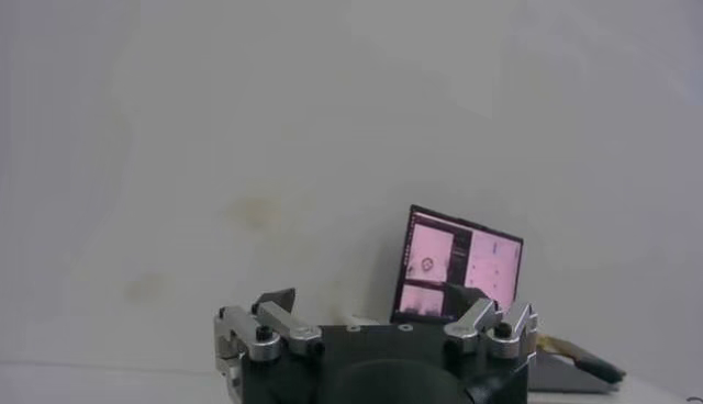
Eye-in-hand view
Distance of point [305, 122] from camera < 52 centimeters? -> nope
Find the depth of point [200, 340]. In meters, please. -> 0.698 meters
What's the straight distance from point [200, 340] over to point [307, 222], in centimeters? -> 31.2 centimeters
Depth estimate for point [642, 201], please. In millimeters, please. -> 1229 millimeters
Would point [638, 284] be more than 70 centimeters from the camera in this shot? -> yep
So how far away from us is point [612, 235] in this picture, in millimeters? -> 1178 millimeters
